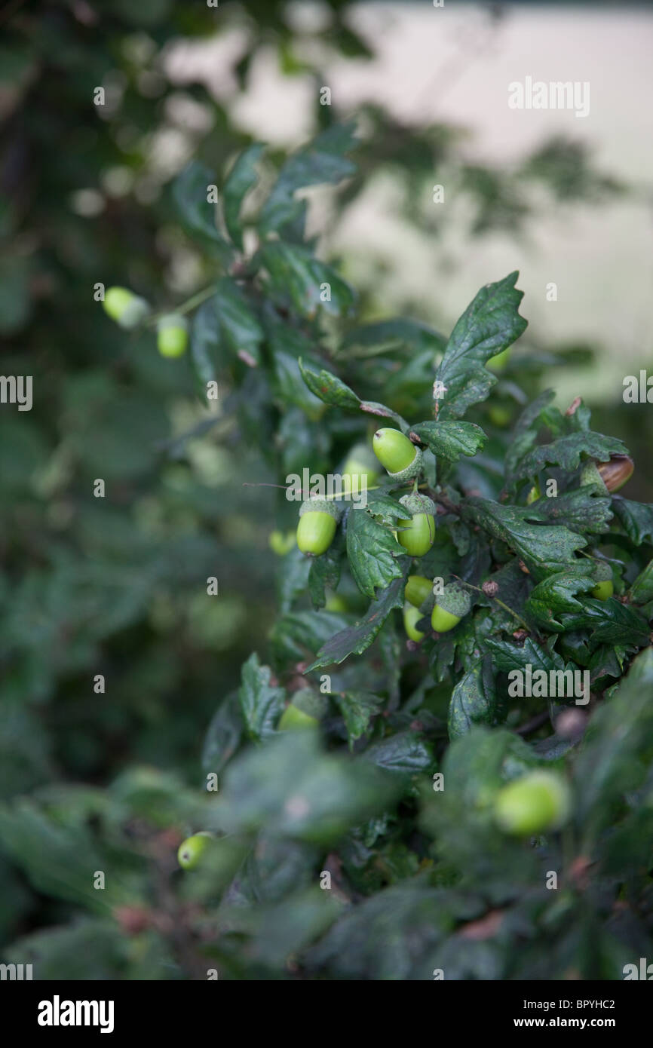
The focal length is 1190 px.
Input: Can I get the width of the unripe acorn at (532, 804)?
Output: 1.6 cm
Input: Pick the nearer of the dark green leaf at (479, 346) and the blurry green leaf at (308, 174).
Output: the dark green leaf
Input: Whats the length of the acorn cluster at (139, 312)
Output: 4.5 cm
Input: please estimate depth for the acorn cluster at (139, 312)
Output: 55.5 cm
